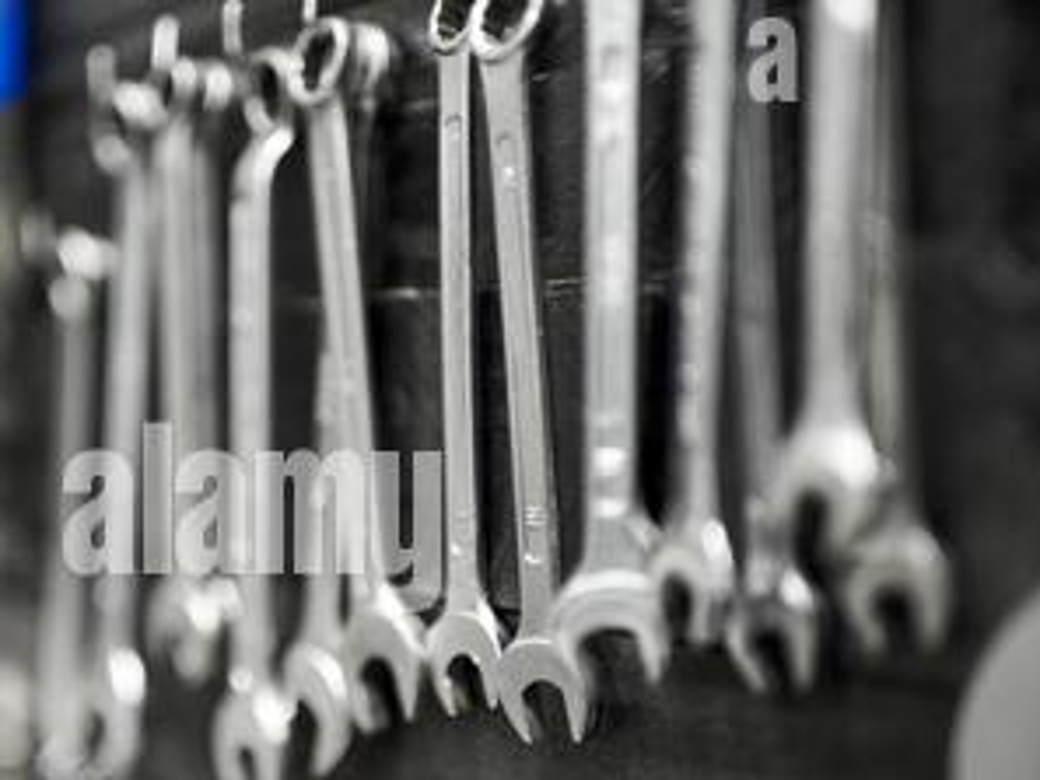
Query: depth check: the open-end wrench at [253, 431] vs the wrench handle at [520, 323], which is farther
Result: The open-end wrench
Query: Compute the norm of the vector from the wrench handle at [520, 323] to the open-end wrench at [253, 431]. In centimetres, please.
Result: About 14.4 cm
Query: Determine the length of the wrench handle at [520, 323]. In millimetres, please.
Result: About 129 mm
